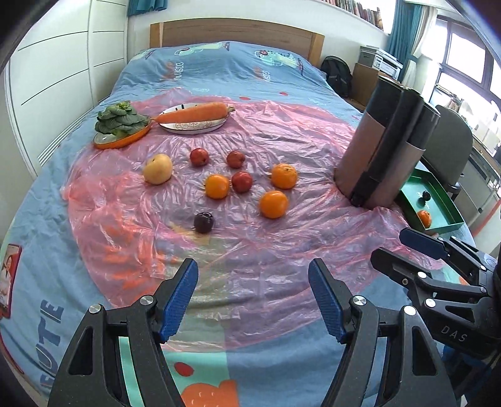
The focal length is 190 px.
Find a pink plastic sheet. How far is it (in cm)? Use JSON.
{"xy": [282, 237], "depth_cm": 25.0}
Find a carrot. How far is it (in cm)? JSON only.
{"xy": [194, 113], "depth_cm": 41.5}
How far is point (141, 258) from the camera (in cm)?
20.2
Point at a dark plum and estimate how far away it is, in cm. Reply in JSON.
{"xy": [204, 223], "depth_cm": 23.9}
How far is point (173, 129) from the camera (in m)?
0.388
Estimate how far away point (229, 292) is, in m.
0.195
